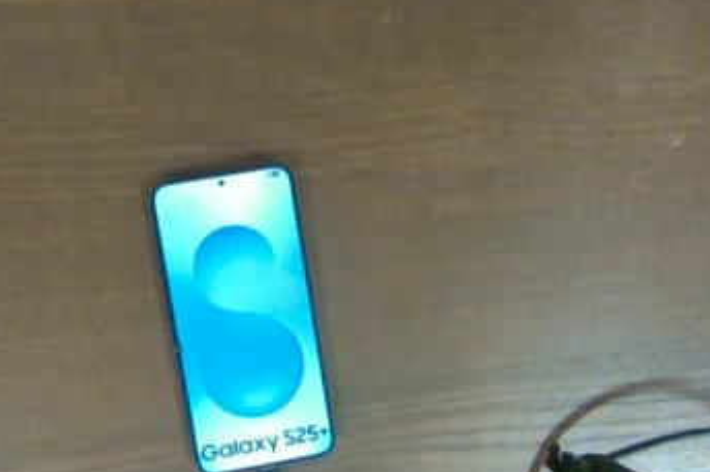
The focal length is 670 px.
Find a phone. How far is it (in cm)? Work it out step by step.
Location: (226, 215)
Edge pixels: (220, 175), (267, 464)
Apparent size = √((267 − 220)² + (464 − 175)²) = 293 px
Physical size ≈ 15.7 cm
Distance = focal length × physical size ÷ apparent size = 670 × 15.7 ÷ 293 = 35.9 cm
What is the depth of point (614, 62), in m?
0.381
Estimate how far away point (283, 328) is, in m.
0.358
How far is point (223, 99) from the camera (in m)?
0.361
